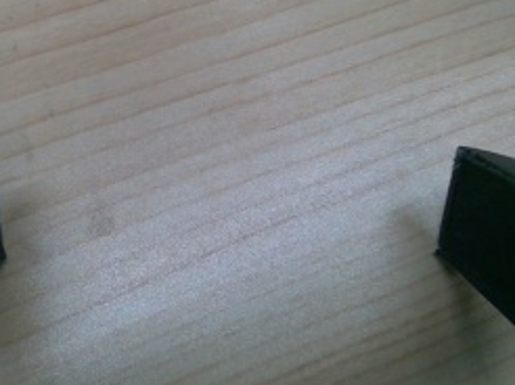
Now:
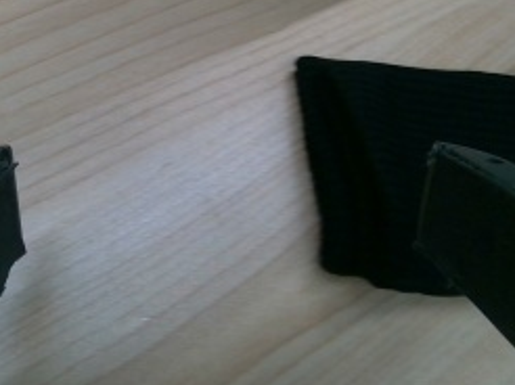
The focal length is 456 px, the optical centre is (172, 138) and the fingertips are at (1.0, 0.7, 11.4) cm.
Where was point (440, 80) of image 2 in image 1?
out of view
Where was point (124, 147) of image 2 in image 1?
[425, 149]
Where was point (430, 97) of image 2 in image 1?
out of view
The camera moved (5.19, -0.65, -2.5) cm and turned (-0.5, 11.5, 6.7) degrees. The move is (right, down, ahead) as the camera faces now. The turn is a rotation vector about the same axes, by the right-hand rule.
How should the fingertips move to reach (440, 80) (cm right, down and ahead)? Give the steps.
In image 1: out of view, so can't triangulate
Estimated depth ≈ 15.8 cm
Right of the camera = (x − centre x) × depth / focal length = (440 − 172) × 15.8 / 456 = 9.3 cm
Down from the camera = (y − centre y) × depth / focal length = (80 − 138) × 15.8 / 456 = -2.0 cm
Offset = (right, down, depth) − fingertips = (9.3, -2.0, 15.8) − (1.0, 0.7, 11.4) = (8.3, -2.7, 4.4) cm
If I closed now, would that point be between the fingertips? no
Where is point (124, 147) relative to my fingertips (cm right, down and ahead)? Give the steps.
In image 1: (425, 149)
Lens distortion: small
Without the rotation = (425, 149) rotated by (0.5, -11.5, -6.7) degrees = (316, 122)
Disparity in x = 316 − 124 = 192 px
Pixels from centre = 316 − 172 = 144 px
Depth = (focal length × move right − pixels from centre × move ahead) / disparity = (456 × 5.19 − 144 × (-2.5)) / 192 = (2366.64 − (-360)) / 192 = 2726.64 / 192 = 14.2 cm
Right of the camera = (x − centre x) × depth / focal length = (124 − 172) × 14.2 / 456 = -1.5 cm
Down from the camera = (y − centre y) × depth / focal length = (147 − 138) × 14.2 / 456 = 0.3 cm
Offset = (right, down, depth) − fingertips = (-1.5, 0.3, 14.2) − (1.0, 0.7, 11.4) = (-2.5, -0.4, 2.8) cm
If I closed now, would that point be between the fingertips? no
